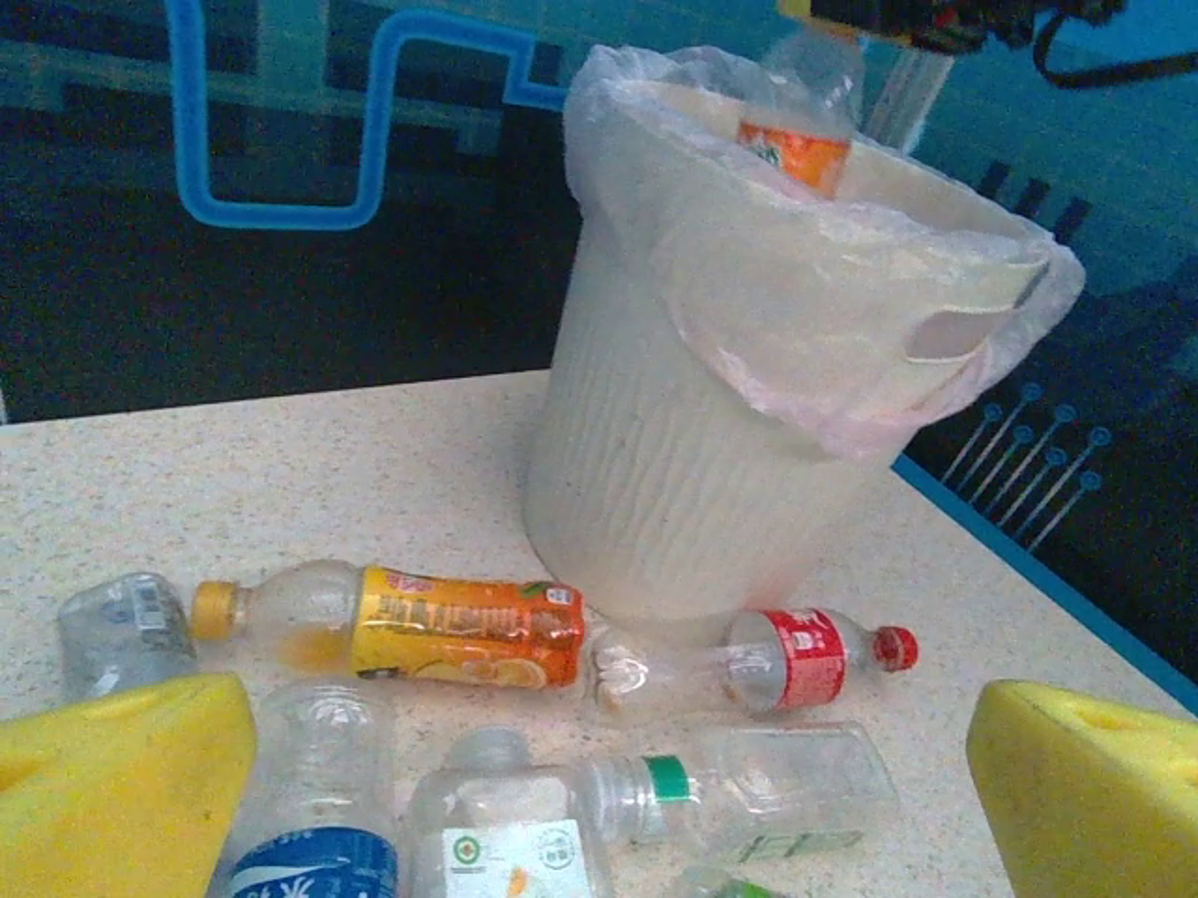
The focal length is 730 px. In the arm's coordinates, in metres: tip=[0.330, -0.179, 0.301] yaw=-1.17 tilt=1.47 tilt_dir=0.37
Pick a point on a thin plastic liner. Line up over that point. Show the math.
Thin plastic liner: pixel (858, 317)
Spot straight below the gripper: below the image
Error right in the image ≈ 0.121 m
Error up in the image ≈ 0.249 m
Image right, in the arm's axes = (cos(yaw), sin(yaw)) = (cos(-1.17), sin(-1.17)) = (0.390, -0.921)
Image up, in the arm's axes = (-sin(yaw), cos(yaw)) = (0.921, 0.390)
Move = error right × image right + error up × image up = 0.121 × (0.390, -0.921) + 0.249 × (0.921, 0.390) = (0.277, -0.014) m
New position = tip + move = (0.330, -0.179) + (0.277, -0.014) = (0.607, -0.193) m
Length of the move = √(0.277² + (-0.014)²) = 0.277 m
Lined up to begin with (within 0.02 m)? 0.277 ≥ 0.02, so no
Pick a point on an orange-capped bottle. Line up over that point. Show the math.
Orange-capped bottle: pixel (322, 616)
Spot straight below the gripper: below the image
Error right in the image ≈ -0.085 m
Error up in the image ≈ 0.202 m
Image right, in the arm's axes = (cos(yaw), sin(yaw)) = (cos(-1.17), sin(-1.17)) = (0.390, -0.921)
Image up, in the arm's axes = (-sin(yaw), cos(yaw)) = (0.921, 0.390)
Move = error right × image right + error up × image up = -0.085 × (0.390, -0.921) + 0.202 × (0.921, 0.390) = (0.153, 0.157) m
New position = tip + move = (0.330, -0.179) + (0.153, 0.157) = (0.483, -0.022) m
Length of the move = √(0.153² + 0.157²) = 0.219 m
Lined up to begin with (within 0.02 m)? 0.219 ≥ 0.02, so no
